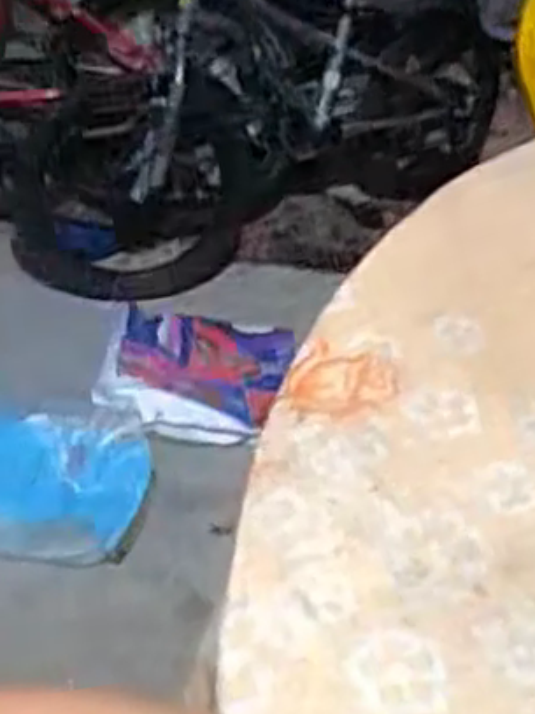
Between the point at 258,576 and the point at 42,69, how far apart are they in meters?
1.480

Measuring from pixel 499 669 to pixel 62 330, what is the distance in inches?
55.06

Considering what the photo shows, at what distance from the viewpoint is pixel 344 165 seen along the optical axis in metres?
2.111

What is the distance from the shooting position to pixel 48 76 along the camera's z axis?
1.789 m

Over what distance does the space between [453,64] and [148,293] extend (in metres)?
0.815

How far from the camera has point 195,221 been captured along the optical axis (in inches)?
75.95

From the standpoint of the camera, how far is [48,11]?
69.65 inches

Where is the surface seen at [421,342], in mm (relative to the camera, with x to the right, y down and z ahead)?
(73, -7, 558)

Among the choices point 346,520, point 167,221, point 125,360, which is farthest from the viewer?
point 167,221

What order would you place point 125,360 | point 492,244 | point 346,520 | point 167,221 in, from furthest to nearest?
1. point 167,221
2. point 125,360
3. point 492,244
4. point 346,520

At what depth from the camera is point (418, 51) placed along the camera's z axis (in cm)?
220.3

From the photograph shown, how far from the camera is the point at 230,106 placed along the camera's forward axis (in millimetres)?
1996

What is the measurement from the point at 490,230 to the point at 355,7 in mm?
1469

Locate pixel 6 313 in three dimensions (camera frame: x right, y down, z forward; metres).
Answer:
(-0.390, -0.069, 1.791)

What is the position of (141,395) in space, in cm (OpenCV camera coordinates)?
(-16.7, 4.8, 159.9)

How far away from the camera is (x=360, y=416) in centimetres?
51.5

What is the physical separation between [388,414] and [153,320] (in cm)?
118.0

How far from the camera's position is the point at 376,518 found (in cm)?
46.6

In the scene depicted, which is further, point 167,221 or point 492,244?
point 167,221

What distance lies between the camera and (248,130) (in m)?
2.027

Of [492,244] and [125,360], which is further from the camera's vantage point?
[125,360]

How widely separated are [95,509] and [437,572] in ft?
3.512
